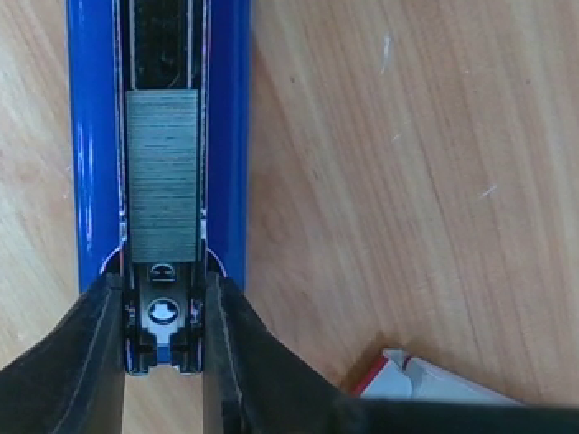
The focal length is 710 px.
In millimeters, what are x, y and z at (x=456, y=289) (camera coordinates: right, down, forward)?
(38, 17, 177)

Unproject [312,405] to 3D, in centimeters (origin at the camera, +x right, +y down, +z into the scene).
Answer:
(0.2, 2.1, 8.1)

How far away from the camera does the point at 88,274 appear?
0.14m

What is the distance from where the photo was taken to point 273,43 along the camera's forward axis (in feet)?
0.47

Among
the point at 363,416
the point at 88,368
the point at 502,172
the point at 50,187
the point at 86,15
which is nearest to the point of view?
the point at 363,416

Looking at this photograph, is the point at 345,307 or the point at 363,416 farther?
the point at 345,307

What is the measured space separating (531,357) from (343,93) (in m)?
0.09

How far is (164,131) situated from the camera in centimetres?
11.8

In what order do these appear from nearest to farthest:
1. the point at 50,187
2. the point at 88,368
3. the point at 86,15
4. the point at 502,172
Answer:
1. the point at 88,368
2. the point at 86,15
3. the point at 50,187
4. the point at 502,172

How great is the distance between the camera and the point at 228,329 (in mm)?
108

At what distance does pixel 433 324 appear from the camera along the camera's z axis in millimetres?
180

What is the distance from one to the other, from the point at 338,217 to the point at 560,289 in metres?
0.06

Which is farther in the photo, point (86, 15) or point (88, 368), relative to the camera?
point (86, 15)

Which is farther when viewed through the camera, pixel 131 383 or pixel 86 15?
pixel 131 383

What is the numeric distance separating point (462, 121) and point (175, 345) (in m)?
0.08

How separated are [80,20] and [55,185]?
0.128 feet

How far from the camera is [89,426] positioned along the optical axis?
0.236 feet

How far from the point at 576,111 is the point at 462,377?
2.71 inches

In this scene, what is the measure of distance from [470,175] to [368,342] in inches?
1.83

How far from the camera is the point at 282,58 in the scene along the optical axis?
0.14 metres

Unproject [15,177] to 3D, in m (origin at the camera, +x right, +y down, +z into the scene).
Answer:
(-0.058, -0.008, 0.143)

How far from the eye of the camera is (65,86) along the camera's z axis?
13.7 centimetres

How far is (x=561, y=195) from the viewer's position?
171 millimetres
